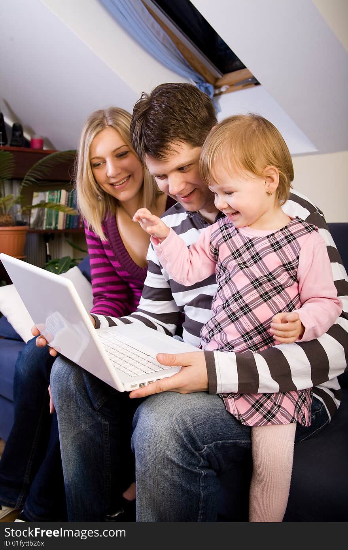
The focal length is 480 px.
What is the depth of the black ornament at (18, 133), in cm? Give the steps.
Edges: (19, 123), (16, 147)
Actual size ≈ 17.6 cm
Apparent size = sqrt((19 - 16)^2 + (147 - 123)^2) = 24 px
Depth = focal length * actual size / apparent size = 480 * 17.6 / 24 = 352.0 cm
